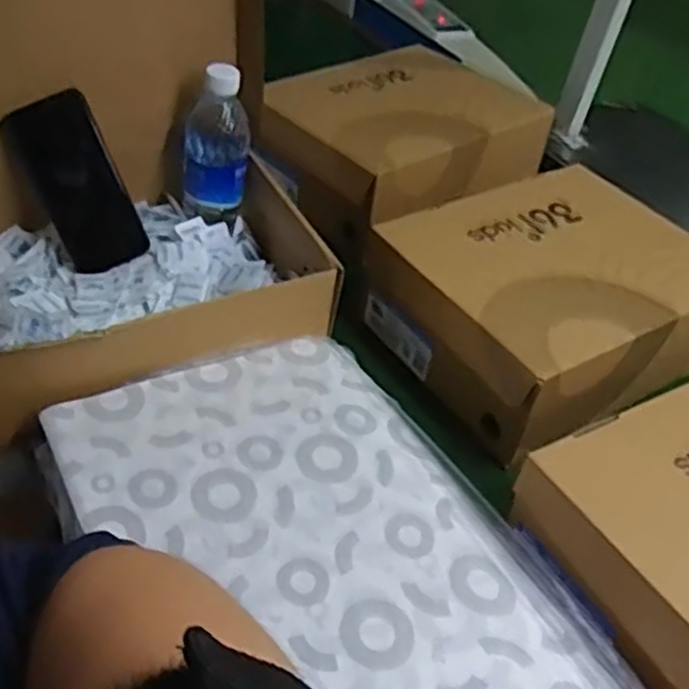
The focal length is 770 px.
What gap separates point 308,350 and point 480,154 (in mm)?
374

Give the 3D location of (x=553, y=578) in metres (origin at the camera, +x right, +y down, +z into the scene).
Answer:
(0.149, 0.170, 0.559)

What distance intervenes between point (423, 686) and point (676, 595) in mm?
169

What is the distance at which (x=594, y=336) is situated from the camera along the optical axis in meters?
0.686

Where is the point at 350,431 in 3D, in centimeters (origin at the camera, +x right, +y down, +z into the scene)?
(0.4, 7.0, 61.7)

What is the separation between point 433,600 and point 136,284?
1.293ft

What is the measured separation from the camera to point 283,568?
20.34 inches

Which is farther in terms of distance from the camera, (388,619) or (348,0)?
(348,0)

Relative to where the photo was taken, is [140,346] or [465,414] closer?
[140,346]

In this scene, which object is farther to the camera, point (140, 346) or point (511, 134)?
point (511, 134)

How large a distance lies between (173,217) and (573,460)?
0.448 meters

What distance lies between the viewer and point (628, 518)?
20.98 inches

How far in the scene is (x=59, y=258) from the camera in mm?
724

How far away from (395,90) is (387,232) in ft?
0.943

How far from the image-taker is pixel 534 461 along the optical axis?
1.846 ft

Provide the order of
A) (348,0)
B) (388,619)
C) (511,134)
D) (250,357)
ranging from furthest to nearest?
(348,0)
(511,134)
(250,357)
(388,619)

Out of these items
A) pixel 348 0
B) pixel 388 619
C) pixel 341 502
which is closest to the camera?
pixel 388 619

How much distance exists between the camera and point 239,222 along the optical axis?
0.780 meters

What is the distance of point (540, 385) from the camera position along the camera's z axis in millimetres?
640

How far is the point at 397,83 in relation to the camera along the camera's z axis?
97.3cm

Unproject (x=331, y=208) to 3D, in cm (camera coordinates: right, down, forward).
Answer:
(-1.7, -15.6, 90.1)

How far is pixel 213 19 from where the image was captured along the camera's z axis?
72.8cm

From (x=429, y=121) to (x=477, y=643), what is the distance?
0.569m
